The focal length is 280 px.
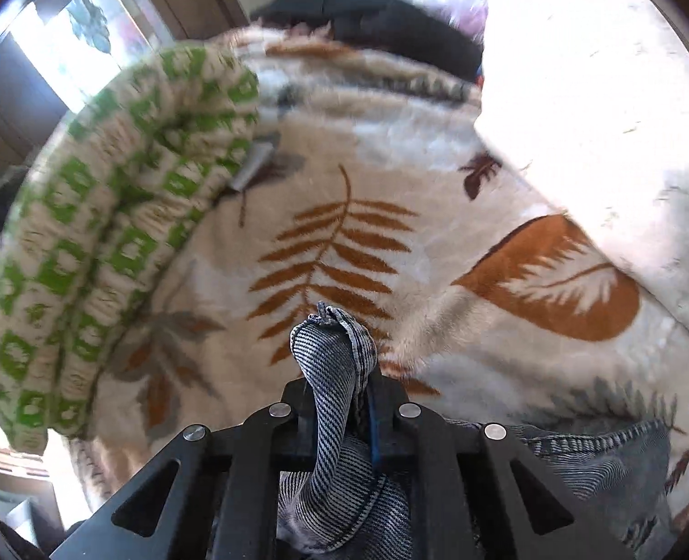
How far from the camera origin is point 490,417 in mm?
127

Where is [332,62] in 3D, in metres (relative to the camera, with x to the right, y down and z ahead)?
(-0.014, -0.268, 0.267)

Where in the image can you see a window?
(70,63)

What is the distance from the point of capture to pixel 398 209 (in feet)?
0.667

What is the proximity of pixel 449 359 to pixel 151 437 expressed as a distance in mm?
228

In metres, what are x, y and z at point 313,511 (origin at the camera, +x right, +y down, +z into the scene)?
(-0.011, 0.088, 0.079)

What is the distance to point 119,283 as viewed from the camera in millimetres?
181

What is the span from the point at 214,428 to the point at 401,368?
0.129m

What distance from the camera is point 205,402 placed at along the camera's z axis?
0.538ft

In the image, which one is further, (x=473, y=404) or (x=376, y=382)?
(x=473, y=404)

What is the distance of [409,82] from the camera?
24.6 centimetres

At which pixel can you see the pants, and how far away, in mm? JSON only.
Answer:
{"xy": [328, 353], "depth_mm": 106}

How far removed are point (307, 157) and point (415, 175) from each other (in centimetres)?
10.5

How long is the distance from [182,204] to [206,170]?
4.1 centimetres

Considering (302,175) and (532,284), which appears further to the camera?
(302,175)

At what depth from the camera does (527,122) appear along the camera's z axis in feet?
0.530

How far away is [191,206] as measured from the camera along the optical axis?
0.744ft

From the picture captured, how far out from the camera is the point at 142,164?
0.186 meters

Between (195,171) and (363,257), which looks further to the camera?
(195,171)
